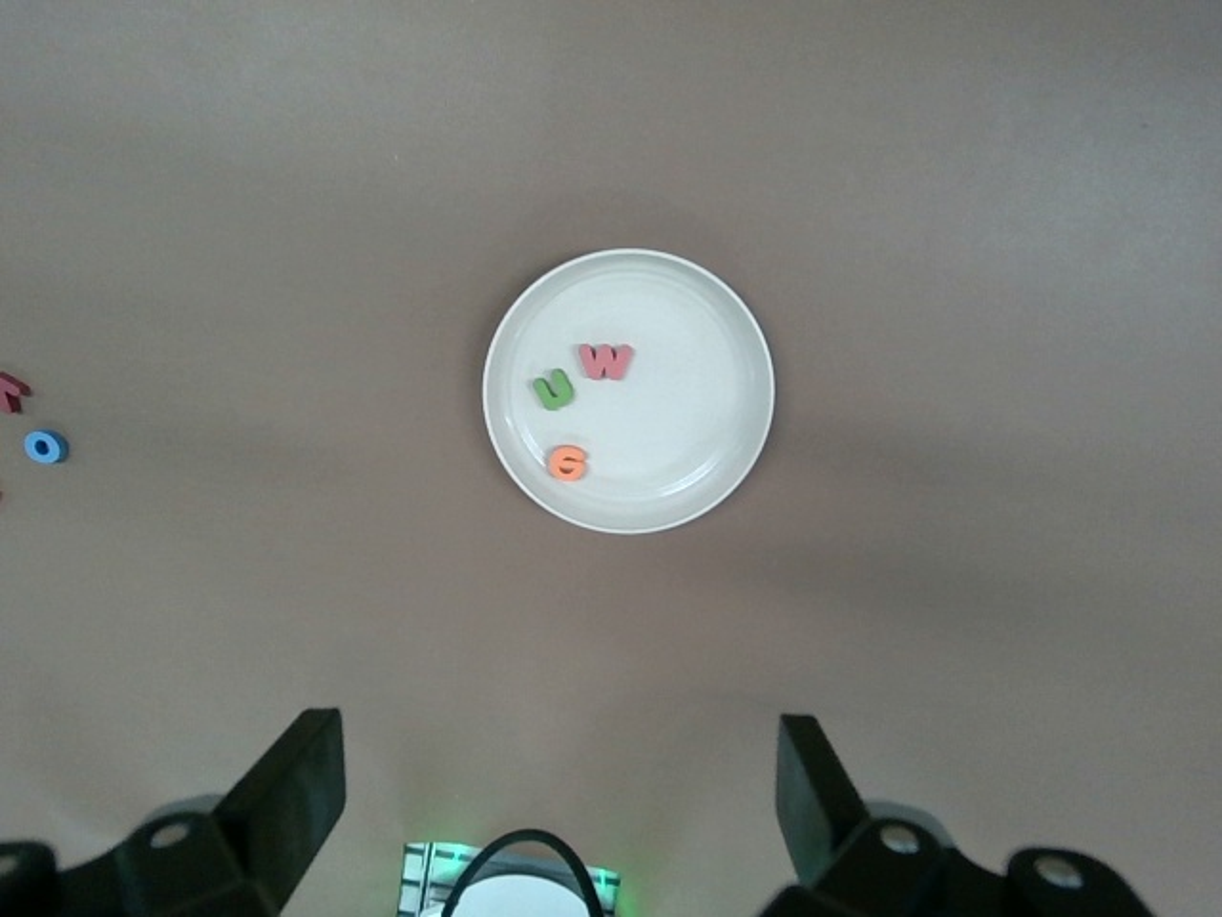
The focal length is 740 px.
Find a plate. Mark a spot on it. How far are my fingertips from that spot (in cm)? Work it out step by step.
Where the fingertips would meet: pixel (567, 730), depth ≈ 16.4 cm
Plate: pixel (631, 386), depth ≈ 52.2 cm
Forward = object depth - fingertip depth = 52.2 - 16.4 = 35.8 cm
Right of the fingertips ≈ 2.2 cm
Down from the fingertips ≈ -11.2 cm
Straight-line distance = √(forward² + right² + down²) = √(35.8² + 2.2² + (-11.2)²) = 37.6 cm
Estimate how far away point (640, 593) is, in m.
0.577
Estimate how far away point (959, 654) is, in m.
0.590
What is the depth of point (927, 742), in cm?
61.6
